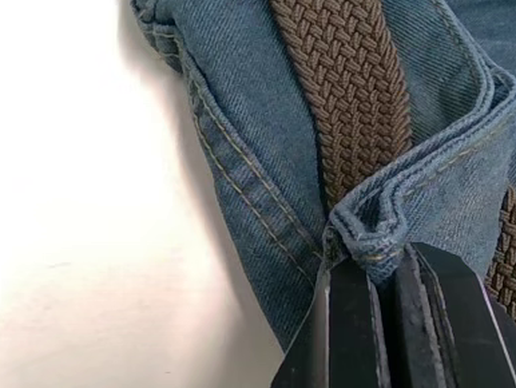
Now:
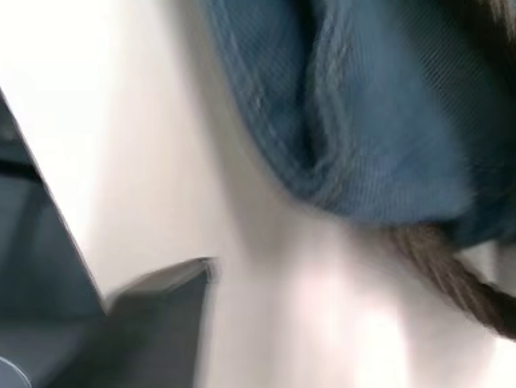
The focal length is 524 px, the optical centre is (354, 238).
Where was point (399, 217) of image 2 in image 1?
moved
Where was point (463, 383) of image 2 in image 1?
out of view
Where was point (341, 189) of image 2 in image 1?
moved
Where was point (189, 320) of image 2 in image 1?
on the gripper
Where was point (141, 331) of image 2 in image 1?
on the gripper
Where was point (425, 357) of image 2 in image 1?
out of view
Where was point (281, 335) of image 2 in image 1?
out of view
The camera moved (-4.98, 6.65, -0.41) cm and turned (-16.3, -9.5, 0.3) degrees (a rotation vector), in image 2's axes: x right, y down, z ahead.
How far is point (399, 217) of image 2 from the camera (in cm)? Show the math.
In image 1: it moved, so can't triangulate
Estimated depth ≈ 10.3 cm
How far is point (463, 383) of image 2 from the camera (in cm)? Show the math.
In image 1: out of view, so can't triangulate
Estimated depth ≈ 12.2 cm
